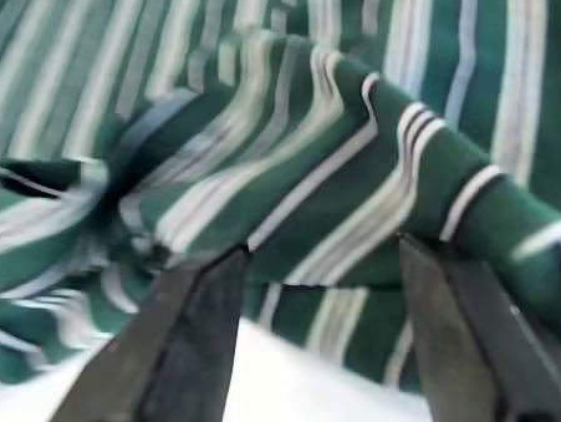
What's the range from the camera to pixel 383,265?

approximately 3.9 inches

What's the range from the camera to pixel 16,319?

approximately 5.3 inches

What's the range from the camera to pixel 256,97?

approximately 6.0 inches

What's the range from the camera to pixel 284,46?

approximately 5.8 inches

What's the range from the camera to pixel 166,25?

approximately 8.1 inches

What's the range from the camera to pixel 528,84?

approximately 4.7 inches

